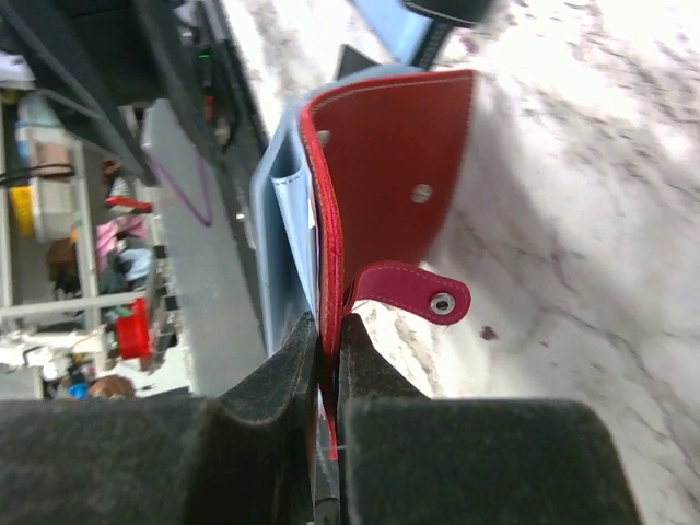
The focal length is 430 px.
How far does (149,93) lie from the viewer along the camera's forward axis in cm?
24.5

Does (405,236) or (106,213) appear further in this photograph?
(106,213)

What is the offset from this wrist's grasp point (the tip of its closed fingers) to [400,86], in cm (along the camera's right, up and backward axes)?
(2.4, 8.7, -1.3)

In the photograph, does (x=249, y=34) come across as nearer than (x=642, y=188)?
No

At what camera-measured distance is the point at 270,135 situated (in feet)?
1.310

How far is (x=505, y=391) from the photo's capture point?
20.5cm

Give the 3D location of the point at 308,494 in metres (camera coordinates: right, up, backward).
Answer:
(-0.009, -0.049, -0.090)

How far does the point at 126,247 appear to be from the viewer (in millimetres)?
2058

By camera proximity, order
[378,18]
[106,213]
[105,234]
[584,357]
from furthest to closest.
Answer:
[106,213] → [105,234] → [378,18] → [584,357]

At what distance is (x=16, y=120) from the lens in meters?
2.215

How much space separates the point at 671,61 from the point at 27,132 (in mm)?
2778

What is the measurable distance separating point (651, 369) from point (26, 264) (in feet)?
8.433

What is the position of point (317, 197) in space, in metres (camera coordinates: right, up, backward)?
(-0.009, 0.018, -0.112)

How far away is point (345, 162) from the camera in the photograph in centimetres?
15.8

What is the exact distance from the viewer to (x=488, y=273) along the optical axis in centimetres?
20.7

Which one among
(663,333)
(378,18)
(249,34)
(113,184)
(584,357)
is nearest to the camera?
(663,333)

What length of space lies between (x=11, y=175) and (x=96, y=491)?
8.437 feet

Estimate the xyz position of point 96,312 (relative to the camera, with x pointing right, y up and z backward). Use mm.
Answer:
(-1222, -222, -2023)

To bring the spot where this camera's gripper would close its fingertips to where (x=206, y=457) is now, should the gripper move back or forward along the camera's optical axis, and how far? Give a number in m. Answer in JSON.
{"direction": "back", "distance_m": 0.107}

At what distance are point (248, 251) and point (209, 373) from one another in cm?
31.5

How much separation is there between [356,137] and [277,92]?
0.833 feet

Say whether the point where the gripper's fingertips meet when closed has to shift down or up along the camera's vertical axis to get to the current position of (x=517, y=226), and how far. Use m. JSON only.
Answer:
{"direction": "up", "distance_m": 0.037}

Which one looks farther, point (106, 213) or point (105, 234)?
point (106, 213)

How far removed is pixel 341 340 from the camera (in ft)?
0.373

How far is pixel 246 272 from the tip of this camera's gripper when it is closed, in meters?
0.359

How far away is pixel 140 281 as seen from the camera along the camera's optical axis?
2.003 meters

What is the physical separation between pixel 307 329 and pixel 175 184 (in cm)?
68.8
